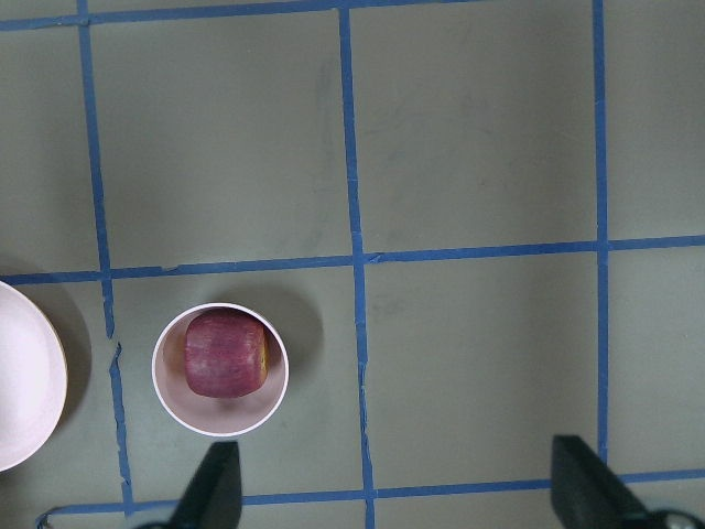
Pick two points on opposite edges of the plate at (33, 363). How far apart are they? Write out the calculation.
Physical size ≈ 14.5 cm
Opposite edges: (33, 303), (33, 453)
Size in pixels = 453 − 303 = 150 px
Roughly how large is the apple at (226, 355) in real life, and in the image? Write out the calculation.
Physical size ≈ 8.1 cm
Opposite edges: (226, 308), (226, 397)
Size in pixels = 397 − 308 = 89 px
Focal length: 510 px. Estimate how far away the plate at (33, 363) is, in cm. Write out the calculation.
Depth = focal length × physical size / size in pixels = 510 × 14.5 / 150 = 49.3 cm
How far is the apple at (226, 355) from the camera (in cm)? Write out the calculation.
Depth = focal length × physical size / size in pixels = 510 × 8.1 / 89 = 46.4 cm
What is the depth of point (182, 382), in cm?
47.8
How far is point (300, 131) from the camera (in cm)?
48.1
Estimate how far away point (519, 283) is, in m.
0.497
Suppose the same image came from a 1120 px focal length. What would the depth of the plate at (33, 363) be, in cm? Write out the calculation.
Depth = focal length × physical size / size in pixels = 1120 × 14.5 / 150 = 108.3 cm
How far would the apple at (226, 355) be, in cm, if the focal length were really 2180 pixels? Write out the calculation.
Depth = focal length × physical size / size in pixels = 2180 × 8.1 / 89 = 198.4 cm
